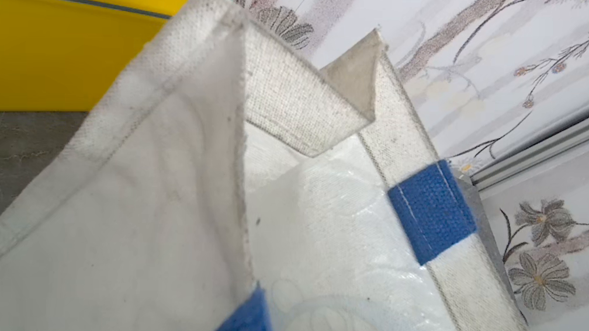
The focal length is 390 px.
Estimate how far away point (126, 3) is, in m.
0.23
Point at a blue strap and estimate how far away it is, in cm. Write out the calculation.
Location: (436, 217)
Edge pixels: (414, 174), (449, 246)
Span in the image = √((449 − 414)² + (246 − 174)²) = 80 px
Real span ≈ 3.9 cm
Distance = focal length × real span ÷ span in the image = 390 × 3.9 ÷ 80 = 19.0 cm
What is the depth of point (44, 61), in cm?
25.0
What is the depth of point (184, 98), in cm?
11.4
